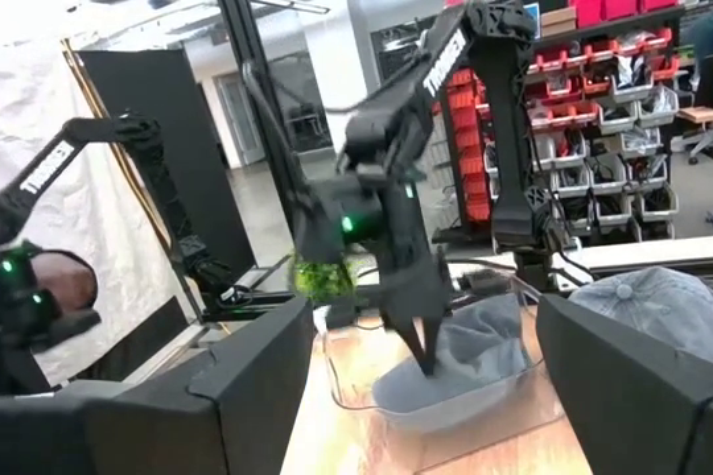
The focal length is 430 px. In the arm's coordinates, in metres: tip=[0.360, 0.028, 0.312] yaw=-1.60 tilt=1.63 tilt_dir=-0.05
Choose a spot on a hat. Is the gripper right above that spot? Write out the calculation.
Hat: pixel (485, 335)
Where the gripper would land: below the picture
Error right in the picture ≈ 0.061 m
Error up in the picture ≈ 0.323 m
Picture right, in the arm's axes = (cos(yaw), sin(yaw)) = (cos(-1.60), sin(-1.60)) = (-0.029, -1.000)
Picture up, in the arm's axes = (-sin(yaw), cos(yaw)) = (1.000, -0.029)
Move = error right × picture right + error up × picture up = 0.061 × (-0.029, -1.000) + 0.323 × (1.000, -0.029) = (0.321, -0.070) m
New position = tip + move = (0.360, 0.028) + (0.321, -0.070) = (0.681, -0.042) m
Distance to move = √(0.321² + (-0.070)²) = 0.329 m
Lined up (within 0.02 m)? 0.329 ≥ 0.02, so no
